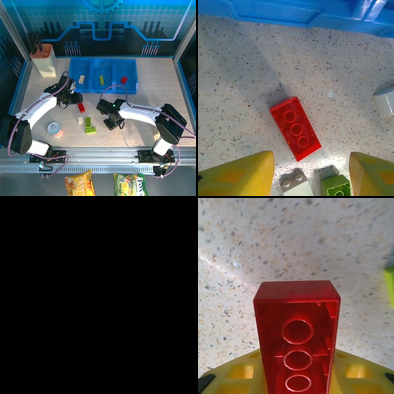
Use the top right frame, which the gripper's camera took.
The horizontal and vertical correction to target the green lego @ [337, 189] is 3 centimetres right and 11 centimetres down.
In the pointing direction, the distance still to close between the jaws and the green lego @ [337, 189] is 6 centimetres.
